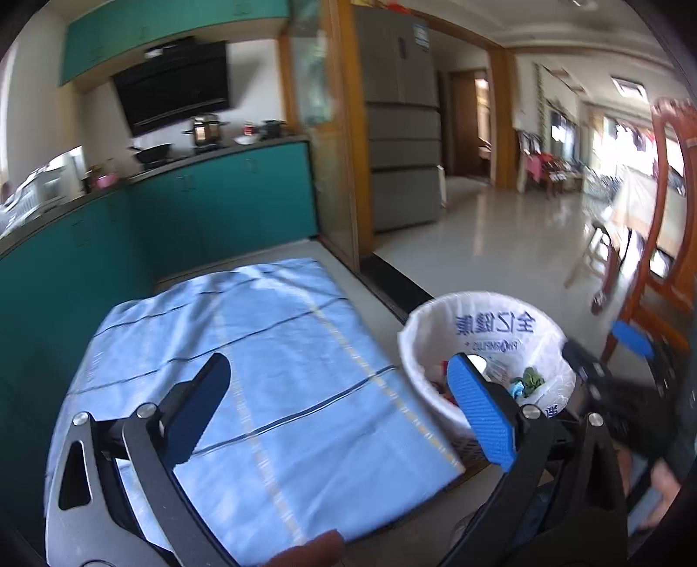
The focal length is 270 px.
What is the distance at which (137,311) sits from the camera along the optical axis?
1.478ft

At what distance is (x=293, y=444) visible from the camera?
9.05 inches

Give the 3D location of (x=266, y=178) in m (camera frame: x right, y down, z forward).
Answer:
(-0.485, -0.694, 1.682)

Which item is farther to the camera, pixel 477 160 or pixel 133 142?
pixel 477 160

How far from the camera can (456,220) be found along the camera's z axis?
2249mm

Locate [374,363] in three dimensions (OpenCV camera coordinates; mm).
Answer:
(46, 103, 322)

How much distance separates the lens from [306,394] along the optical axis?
0.942 ft

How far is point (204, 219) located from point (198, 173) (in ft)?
1.043

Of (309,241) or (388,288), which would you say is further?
(309,241)

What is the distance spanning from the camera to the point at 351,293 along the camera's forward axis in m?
1.382

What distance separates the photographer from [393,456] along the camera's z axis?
0.210 metres

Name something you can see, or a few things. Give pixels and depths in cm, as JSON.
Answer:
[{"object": "white bag", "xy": [412, 349], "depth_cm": 34.6}, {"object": "light blue striped cloth", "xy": [261, 331], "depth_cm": 39.5}]

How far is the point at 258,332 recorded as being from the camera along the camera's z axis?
15.51 inches

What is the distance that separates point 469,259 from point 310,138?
1345 millimetres

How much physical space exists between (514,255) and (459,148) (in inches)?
140.98

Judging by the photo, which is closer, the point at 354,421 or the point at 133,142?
the point at 354,421

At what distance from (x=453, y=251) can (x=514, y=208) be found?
1.690m

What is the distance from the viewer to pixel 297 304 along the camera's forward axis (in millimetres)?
452
